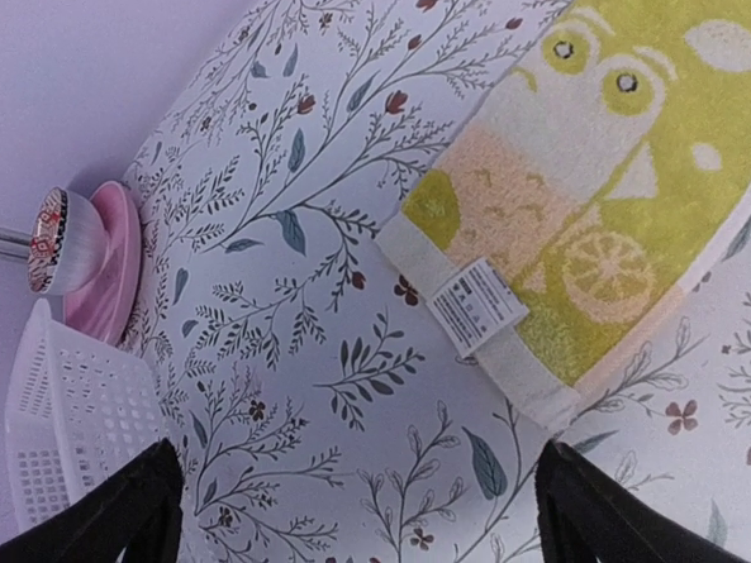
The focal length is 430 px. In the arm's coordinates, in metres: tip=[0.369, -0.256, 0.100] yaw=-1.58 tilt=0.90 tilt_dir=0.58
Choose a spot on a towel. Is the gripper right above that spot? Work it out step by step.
Towel: pixel (602, 177)
Where the gripper would land: (488, 422)
Gap right in the picture ≈ 0.059 m
Gap up in the picture ≈ 0.097 m
Picture right, in the arm's axes = (cos(yaw), sin(yaw)) = (cos(-1.58), sin(-1.58)) = (-0.009, -1.000)
Picture up, in the arm's axes = (-sin(yaw), cos(yaw)) = (1.000, -0.009)
Move = gap right × picture right + gap up × picture up = 0.059 × (-0.009, -1.000) + 0.097 × (1.000, -0.009) = (0.096, -0.060) m
Goal = tip + move = (0.369, -0.256) + (0.096, -0.060) = (0.465, -0.316) m
Distance to move = √(0.096² + (-0.060)²) = 0.113 m
Lined up (within 0.02 m)? 0.113 ≥ 0.02, so no
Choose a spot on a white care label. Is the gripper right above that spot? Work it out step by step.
White care label: pixel (475, 304)
Where the gripper would land: (488, 422)
Gap right in the picture ≈ -0.004 m
Gap up in the picture ≈ 0.052 m
Picture right, in the arm's axes = (cos(yaw), sin(yaw)) = (cos(-1.58), sin(-1.58)) = (-0.009, -1.000)
Picture up, in the arm's axes = (-sin(yaw), cos(yaw)) = (1.000, -0.009)
Move = gap right × picture right + gap up × picture up = -0.004 × (-0.009, -1.000) + 0.052 × (1.000, -0.009) = (0.052, 0.004) m
Goal = tip + move = (0.369, -0.256) + (0.052, 0.004) = (0.421, -0.252) m
Distance to move = √(0.052² + 0.004²) = 0.052 m
Lined up (within 0.02 m)? 0.052 ≥ 0.02, so no
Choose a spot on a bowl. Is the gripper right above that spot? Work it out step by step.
Bowl: pixel (70, 237)
Where the gripper would land: (488, 422)
Gap right in the picture ≈ -0.373 m
Gap up in the picture ≈ 0.137 m
Picture right, in the arm's axes = (cos(yaw), sin(yaw)) = (cos(-1.58), sin(-1.58)) = (-0.009, -1.000)
Picture up, in the arm's axes = (-sin(yaw), cos(yaw)) = (1.000, -0.009)
Move = gap right × picture right + gap up × picture up = -0.373 × (-0.009, -1.000) + 0.137 × (1.000, -0.009) = (0.140, 0.372) m
Goal = tip + move = (0.369, -0.256) + (0.140, 0.372) = (0.509, 0.116) m
Distance to move = √(0.140² + 0.372²) = 0.397 m
Lined up (within 0.02 m)? 0.397 ≥ 0.02, so no
